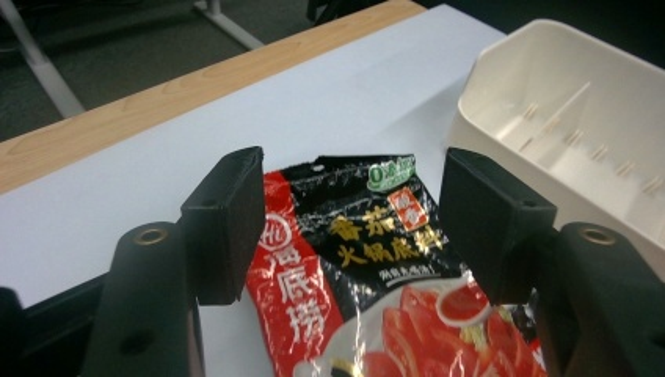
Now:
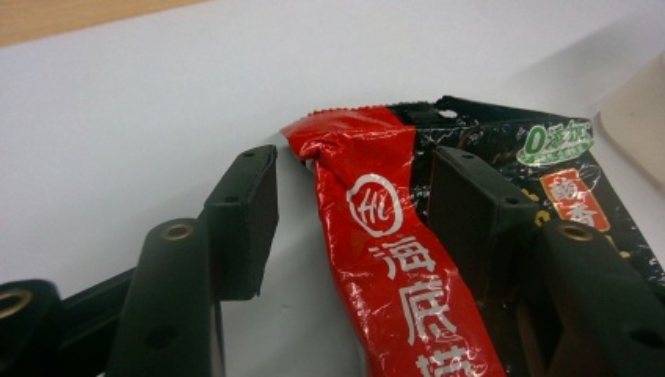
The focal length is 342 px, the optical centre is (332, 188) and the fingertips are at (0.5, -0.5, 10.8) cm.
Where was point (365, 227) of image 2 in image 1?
[263, 246]
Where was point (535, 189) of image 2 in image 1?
[384, 204]
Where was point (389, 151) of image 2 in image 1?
[276, 199]
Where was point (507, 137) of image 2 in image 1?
[352, 177]
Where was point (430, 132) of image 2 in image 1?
[299, 184]
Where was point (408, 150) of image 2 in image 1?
[287, 196]
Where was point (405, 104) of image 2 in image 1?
[292, 166]
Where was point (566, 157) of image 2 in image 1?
[400, 181]
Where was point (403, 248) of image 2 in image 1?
[284, 253]
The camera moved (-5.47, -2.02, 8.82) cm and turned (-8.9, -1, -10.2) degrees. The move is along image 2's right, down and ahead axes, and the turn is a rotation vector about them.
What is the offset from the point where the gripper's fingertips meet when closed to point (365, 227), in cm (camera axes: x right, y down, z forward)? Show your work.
Match in image 1: (263, 246)
Lens distortion: small
With the camera's turn undone = (263, 246) rotated by (8.9, 1, 10.2) degrees = (266, 180)
Shift in x = 266 − 365 = -99 px
Pixels from centre = 266 − 332 = -66 px
Depth = (focal length × move right − pixels from centre × move ahead) / shift = (342 × (-5.47) − (-66) × 8.82) / (-99) = (-1870.74 − (-582.12)) / (-99) = -1288.62 / (-99) = 13.0 cm
Right of the camera = (x − centre x) × depth / focal length = (365 − 332) × 13.0 / 342 = 1.3 cm
Down from the camera = (y − centre y) × depth / focal length = (227 − 188) × 13.0 / 342 = 1.5 cm
Offset = (right, down, depth) − fingertips = (1.3, 1.5, 13.0) − (0.5, -0.5, 10.8) = (0.8, 2.0, 2.2) cm
Would the fingertips close on that exact spot? no
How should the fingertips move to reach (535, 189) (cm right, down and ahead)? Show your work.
Match in image 1: (384, 204)
Lens distortion: small
With the camera's turn undone = (384, 204) rotated by (8.9, 1, 10.2) degrees = (391, 161)
Shift in x = 391 − 535 = -144 px
Pixels from centre = 391 − 332 = 59 px
Depth = (focal length × move right − pixels from centre × move ahead) / shift = (342 × (-5.47) − 59 × 8.82) / (-144) = (-1870.74 − 520.38) / (-144) = -2391.12 / (-144) = 16.6 cm
Right of the camera ≈ 10.0 cm
Down from the camera ≈ 0.0 cm
Offset = (right, down, depth) − fingertips = (10.0, 0.0, 16.6) − (0.5, -0.5, 10.8) = (9.5, 0.5, 5.8) cm
Would the fingertips close on that exact spot? no
